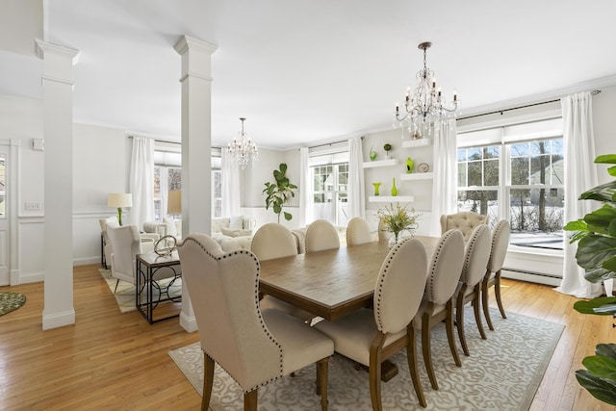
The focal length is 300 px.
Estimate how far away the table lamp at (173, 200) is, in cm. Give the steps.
Edge pixels: (174, 189), (174, 215)
Actual size ~ 25.8 cm
Size in the image = 215 - 189 = 26 px
Depth = focal length * actual size / size in the image = 300 * 25.8 / 26 = 297.7 cm
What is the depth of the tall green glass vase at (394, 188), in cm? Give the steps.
Edge pixels: (393, 177), (393, 196)
Actual size ~ 36.7 cm
Size in the image = 196 - 177 = 19 px
Depth = focal length * actual size / size in the image = 300 * 36.7 / 19 = 579.5 cm
